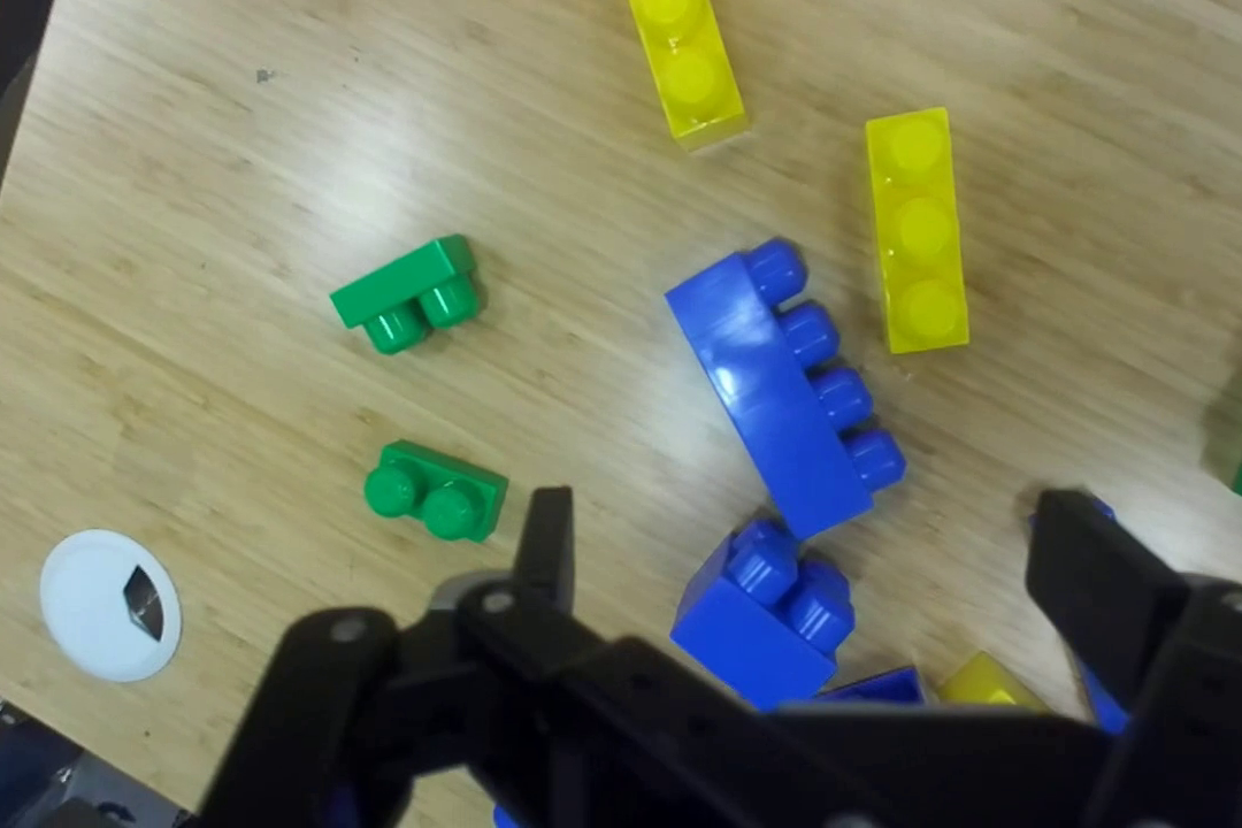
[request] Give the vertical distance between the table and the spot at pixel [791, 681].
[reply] 6.3 centimeters
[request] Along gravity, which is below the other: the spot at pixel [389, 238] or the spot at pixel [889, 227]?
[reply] the spot at pixel [389, 238]
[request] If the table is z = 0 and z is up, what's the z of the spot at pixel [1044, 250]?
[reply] 0.0 centimeters
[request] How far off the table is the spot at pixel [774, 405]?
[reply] 3.0 centimeters
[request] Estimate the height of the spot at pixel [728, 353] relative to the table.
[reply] 3.0 centimeters
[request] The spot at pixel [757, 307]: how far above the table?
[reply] 3.0 centimeters
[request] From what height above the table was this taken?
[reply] 40.0 centimeters
